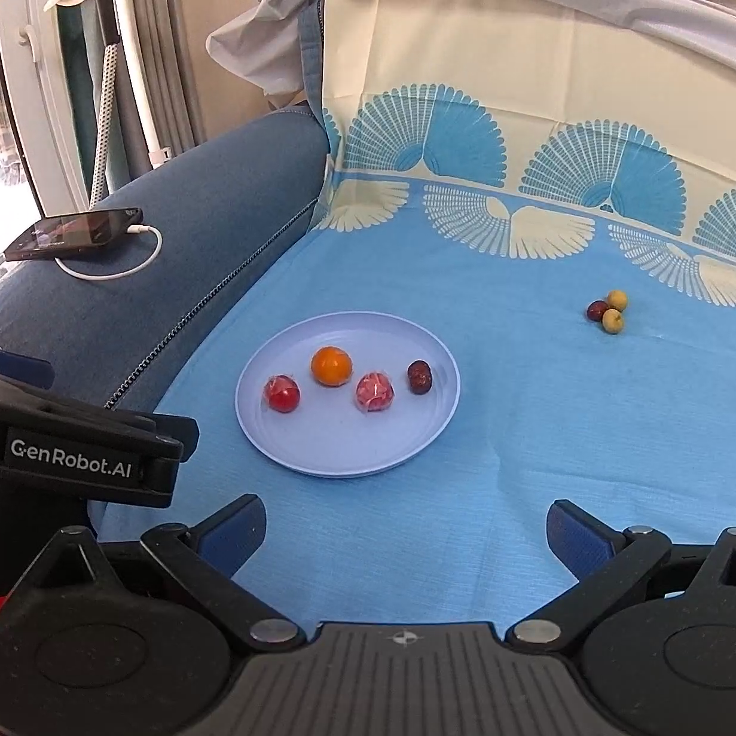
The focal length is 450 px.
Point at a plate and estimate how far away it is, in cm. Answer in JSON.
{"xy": [326, 437], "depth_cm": 37.8}
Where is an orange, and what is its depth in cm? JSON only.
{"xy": [329, 364], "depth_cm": 40.5}
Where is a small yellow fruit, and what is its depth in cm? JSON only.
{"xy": [611, 320], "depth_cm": 46.5}
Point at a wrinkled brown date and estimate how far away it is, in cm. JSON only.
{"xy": [418, 372], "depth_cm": 40.7}
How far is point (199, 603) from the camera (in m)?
0.06
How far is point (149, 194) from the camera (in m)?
0.41
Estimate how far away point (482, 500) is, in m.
0.34
